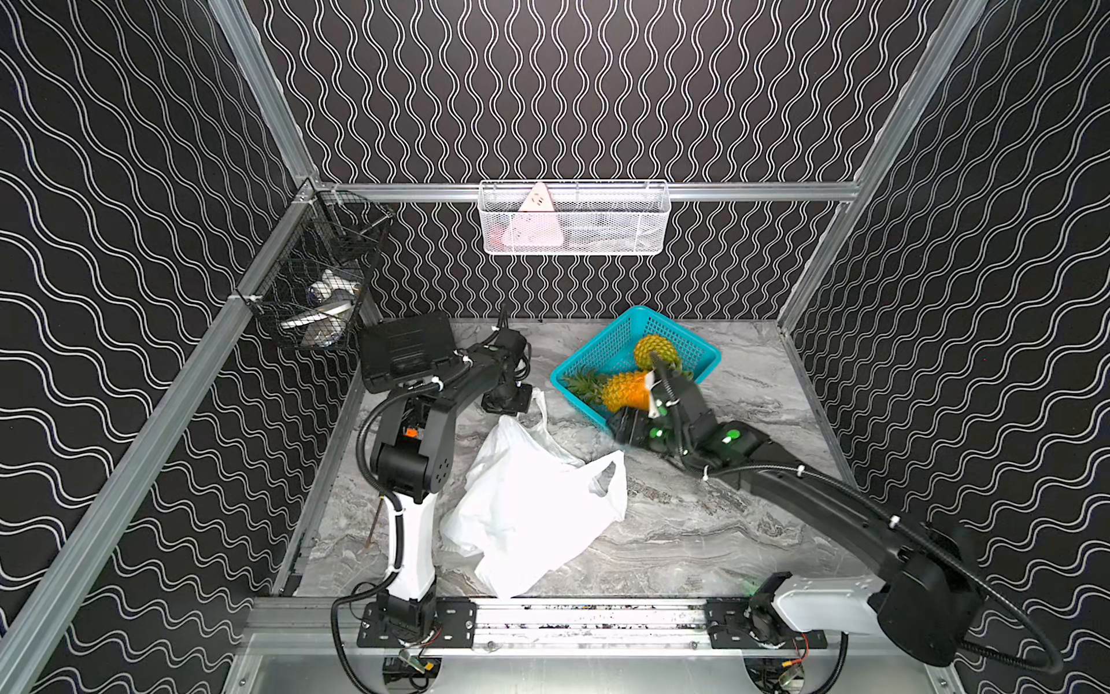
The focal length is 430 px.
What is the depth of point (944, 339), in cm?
73.8
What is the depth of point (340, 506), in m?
0.899
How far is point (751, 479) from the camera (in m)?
0.540
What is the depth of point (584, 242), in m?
0.917
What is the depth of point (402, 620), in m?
0.661
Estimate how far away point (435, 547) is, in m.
0.846
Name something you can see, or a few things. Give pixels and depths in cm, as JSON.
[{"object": "black wire mesh basket", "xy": [309, 290], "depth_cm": 85.9}, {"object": "aluminium base rail", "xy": [524, 625], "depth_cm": 77.4}, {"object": "pink triangular card", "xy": [536, 223], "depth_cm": 90.5}]
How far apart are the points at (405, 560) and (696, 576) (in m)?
0.533
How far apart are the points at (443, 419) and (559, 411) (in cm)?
51.1
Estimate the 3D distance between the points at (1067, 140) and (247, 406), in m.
1.273
